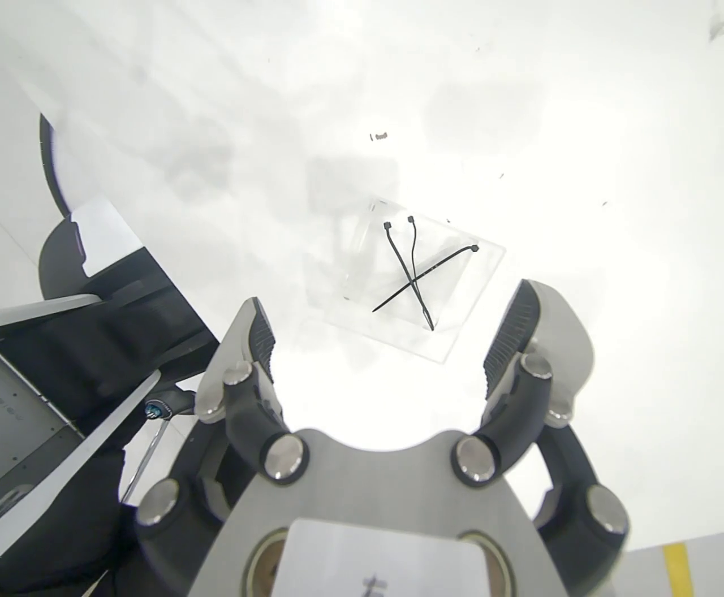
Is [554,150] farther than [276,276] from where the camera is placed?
No

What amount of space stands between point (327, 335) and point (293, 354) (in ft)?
0.133

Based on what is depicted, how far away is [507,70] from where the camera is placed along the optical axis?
161 millimetres

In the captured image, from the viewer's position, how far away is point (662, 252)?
0.620 ft

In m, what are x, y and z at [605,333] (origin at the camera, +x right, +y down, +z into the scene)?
(0.187, 0.046, 0.212)

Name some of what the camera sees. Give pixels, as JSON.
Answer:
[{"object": "clear square plastic tray", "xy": [471, 294]}]

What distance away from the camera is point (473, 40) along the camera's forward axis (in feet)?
0.515

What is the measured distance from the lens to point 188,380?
63.6 centimetres

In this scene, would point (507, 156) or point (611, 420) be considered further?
point (611, 420)

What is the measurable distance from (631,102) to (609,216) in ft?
0.234

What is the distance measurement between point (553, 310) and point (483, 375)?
0.580ft

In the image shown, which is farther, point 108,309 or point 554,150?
point 108,309

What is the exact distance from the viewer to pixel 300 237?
201 mm

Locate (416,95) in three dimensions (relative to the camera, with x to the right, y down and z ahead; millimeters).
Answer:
(21, -123, 168)

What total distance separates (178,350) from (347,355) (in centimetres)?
55.6

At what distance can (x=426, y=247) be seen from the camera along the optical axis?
0.650 ft

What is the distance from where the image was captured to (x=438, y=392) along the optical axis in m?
0.241

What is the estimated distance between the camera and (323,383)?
0.244 meters
